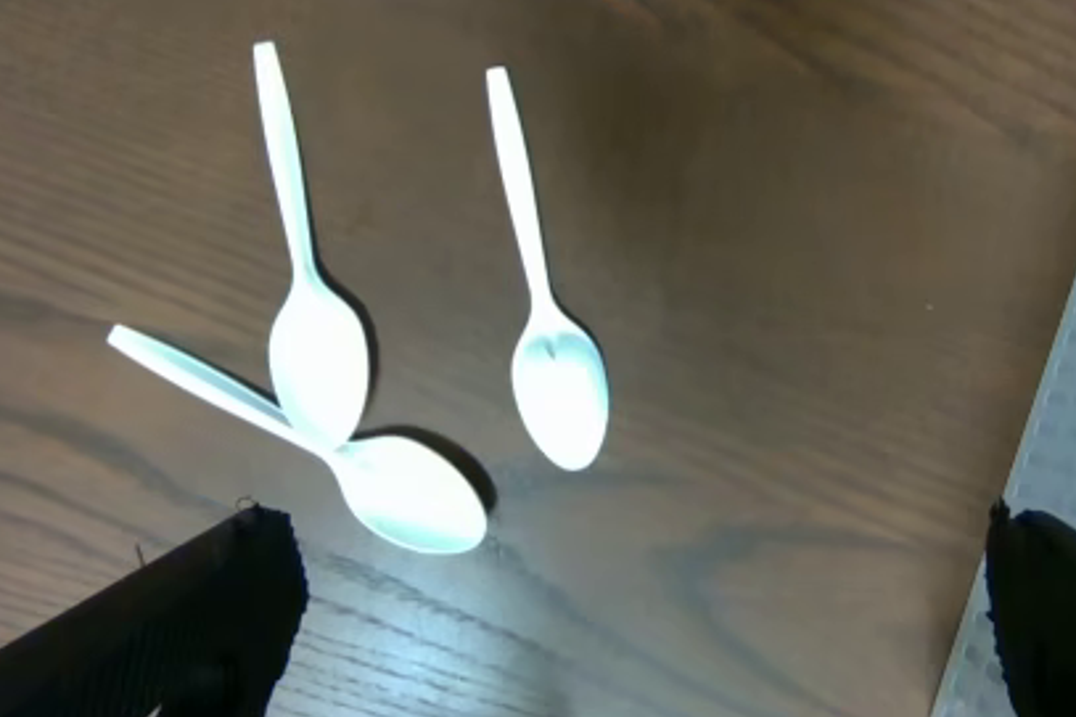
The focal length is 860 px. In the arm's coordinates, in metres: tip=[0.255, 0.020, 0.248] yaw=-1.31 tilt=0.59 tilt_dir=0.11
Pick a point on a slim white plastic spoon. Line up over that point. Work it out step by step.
Slim white plastic spoon: at (561, 392)
Spot straight below the gripper: (570, 415)
Gap right in the picture ≈ -0.004 m
Gap up in the picture ≈ 0.009 m
Picture right, in the arm's axes = (cos(yaw), sin(yaw)) = (cos(-1.31), sin(-1.31)) = (0.258, -0.966)
Picture up, in the arm's axes = (-sin(yaw), cos(yaw)) = (0.966, 0.258)
Move = gap right × picture right + gap up × picture up = -0.004 × (0.258, -0.966) + 0.009 × (0.966, 0.258) = (0.008, 0.006) m
Target = tip + move = (0.255, 0.020) + (0.008, 0.006) = (0.263, 0.026) m
Distance to move = √(0.008² + 0.006²) = 0.010 m
Lined up before the move (within 0.02 m)? 0.010 < 0.02, so yes
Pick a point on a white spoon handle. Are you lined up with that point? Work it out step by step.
White spoon handle: at (268, 70)
Spot straight below the gripper: (570, 415)
Gap right in the picture ≈ -0.129 m
Gap up in the picture ≈ 0.140 m
Picture right, in the arm's axes = (cos(yaw), sin(yaw)) = (cos(-1.31), sin(-1.31)) = (0.258, -0.966)
Picture up, in the arm's axes = (-sin(yaw), cos(yaw)) = (0.966, 0.258)
Move = gap right × picture right + gap up × picture up = -0.129 × (0.258, -0.966) + 0.140 × (0.966, 0.258) = (0.102, 0.161) m
Target = tip + move = (0.255, 0.020) + (0.102, 0.161) = (0.357, 0.181) m
Distance to move = √(0.102² + 0.161²) = 0.191 m
Lined up (within 0.02 m)? 0.191 ≥ 0.02, so no
